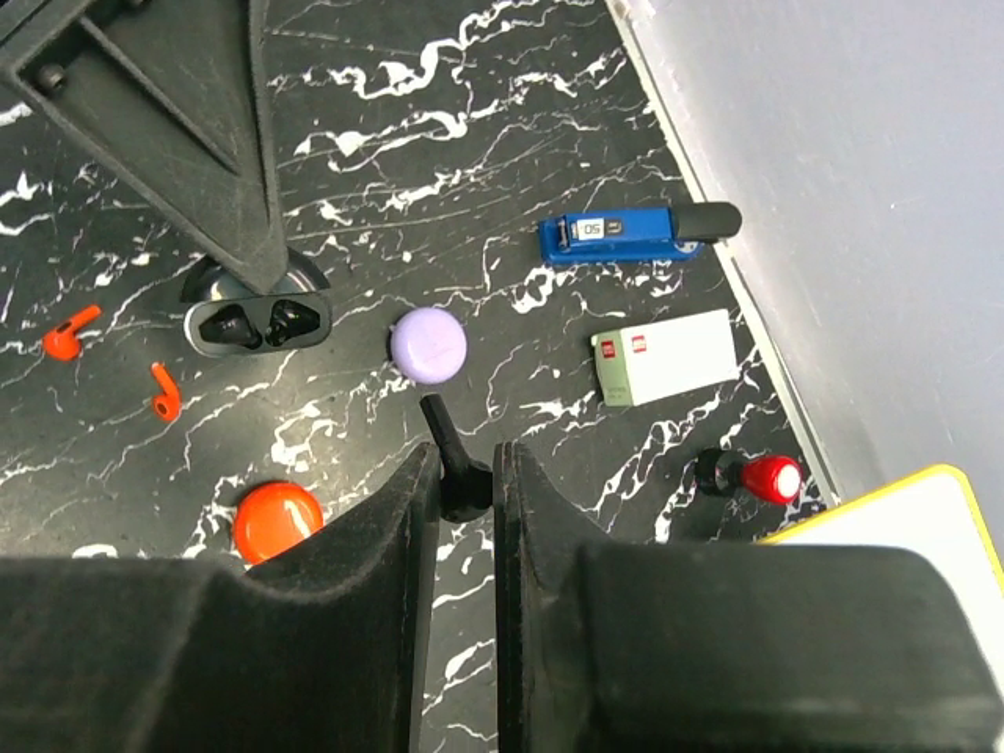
Query: Can you tell how far the lilac puck is from the camera? I need it in metres.
Result: It's about 0.391 m away.
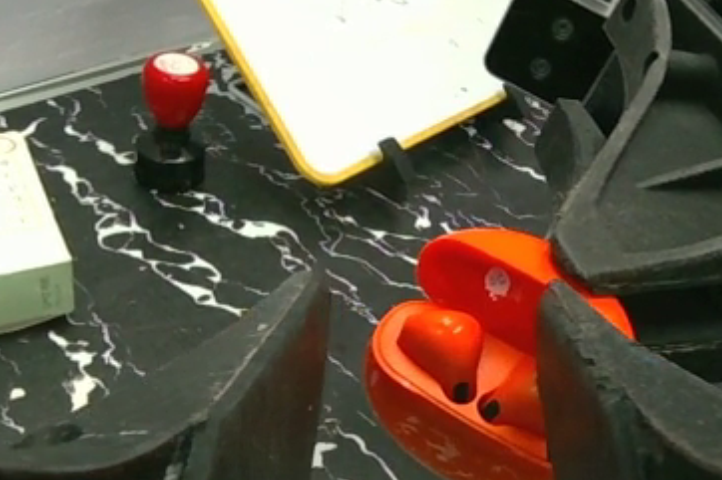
Query: Can you tell how far the tiny red-orange earbud at (441, 339) is from the camera? I need it in metres.
Result: It's about 0.148 m away.
